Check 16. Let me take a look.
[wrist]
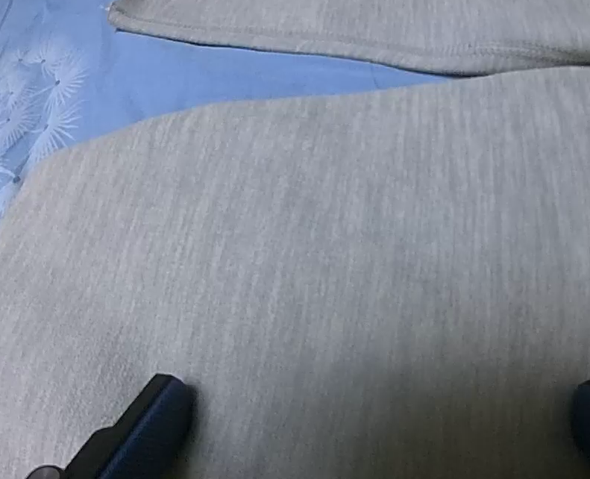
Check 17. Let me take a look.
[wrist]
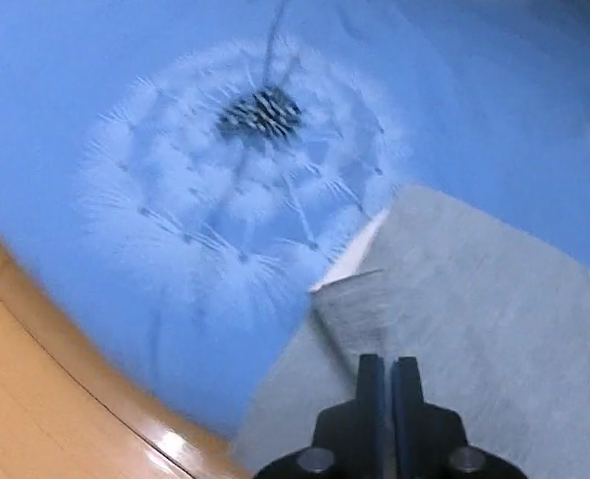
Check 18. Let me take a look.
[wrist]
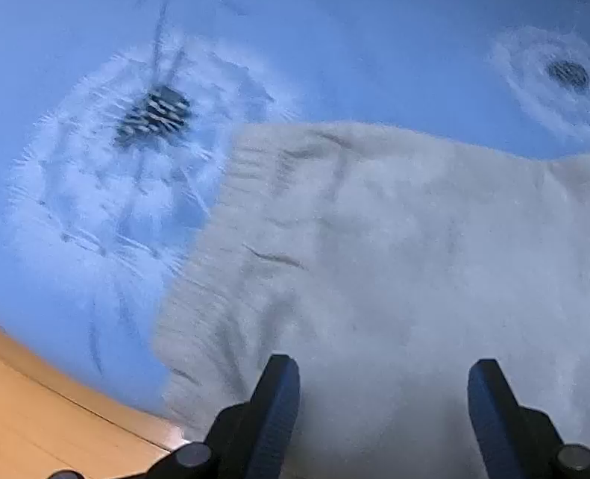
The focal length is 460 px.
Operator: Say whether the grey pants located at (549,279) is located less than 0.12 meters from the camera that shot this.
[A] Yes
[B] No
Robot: B
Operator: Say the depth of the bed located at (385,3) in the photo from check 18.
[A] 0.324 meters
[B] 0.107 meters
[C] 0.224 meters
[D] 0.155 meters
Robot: A
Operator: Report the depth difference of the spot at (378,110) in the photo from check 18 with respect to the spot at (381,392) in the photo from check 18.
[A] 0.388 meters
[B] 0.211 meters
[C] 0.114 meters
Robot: C
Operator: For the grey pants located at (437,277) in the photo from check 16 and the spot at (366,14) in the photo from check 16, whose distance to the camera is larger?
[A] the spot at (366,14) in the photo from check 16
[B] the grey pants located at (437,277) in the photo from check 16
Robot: A
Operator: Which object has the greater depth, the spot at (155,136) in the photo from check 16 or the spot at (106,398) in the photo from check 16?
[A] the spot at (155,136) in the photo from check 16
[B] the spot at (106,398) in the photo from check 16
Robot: A
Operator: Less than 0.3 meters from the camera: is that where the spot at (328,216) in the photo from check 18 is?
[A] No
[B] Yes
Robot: B
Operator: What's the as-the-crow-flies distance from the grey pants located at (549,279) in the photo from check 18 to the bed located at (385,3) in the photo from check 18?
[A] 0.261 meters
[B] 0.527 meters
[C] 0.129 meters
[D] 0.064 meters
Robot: A
